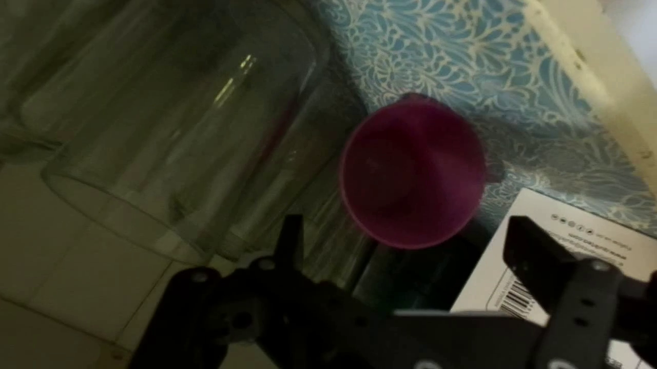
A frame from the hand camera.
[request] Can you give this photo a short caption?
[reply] A robot gripper reaches toward a purple cup beside clear containers and a white box on a blue patterned surface.
[request] Estimate, in the real 3D scene, the distance from the purple cup at (413, 175) to the point at (405, 57). I need it in meters. Just the number.
[reply] 0.102
[request] Is the purple cup at (413, 175) set back farther from the camera than the spot at pixel (448, 69)? (Y/N)
[reply] Y.
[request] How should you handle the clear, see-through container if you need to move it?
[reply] Grip it gently and avoid knocking it, since it may be breakable.
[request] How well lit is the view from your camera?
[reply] Dim, with shadowy areas
